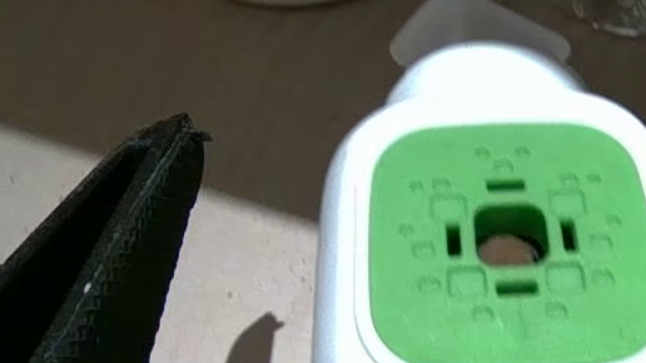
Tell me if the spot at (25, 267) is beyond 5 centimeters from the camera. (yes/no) Yes
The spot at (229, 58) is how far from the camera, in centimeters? 24.6 centimeters
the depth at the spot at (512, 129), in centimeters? 11.1 centimeters
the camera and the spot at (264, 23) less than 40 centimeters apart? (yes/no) Yes
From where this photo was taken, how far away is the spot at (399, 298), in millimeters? 100 millimeters
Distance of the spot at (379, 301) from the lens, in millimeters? 100 millimeters
